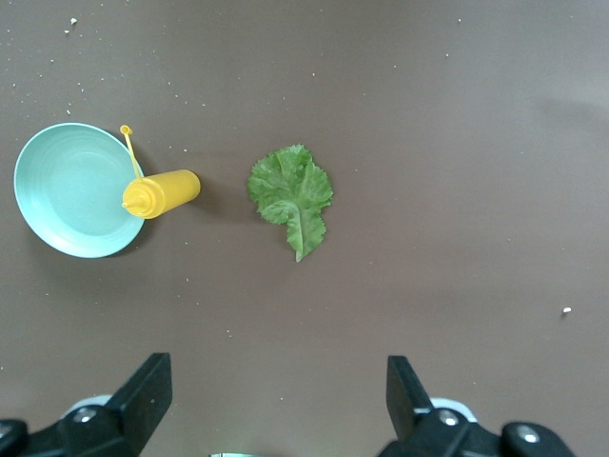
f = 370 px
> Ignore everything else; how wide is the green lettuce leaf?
4.4 inches.
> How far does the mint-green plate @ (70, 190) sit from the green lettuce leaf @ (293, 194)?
13.4 inches.
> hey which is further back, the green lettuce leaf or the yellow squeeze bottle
The green lettuce leaf.
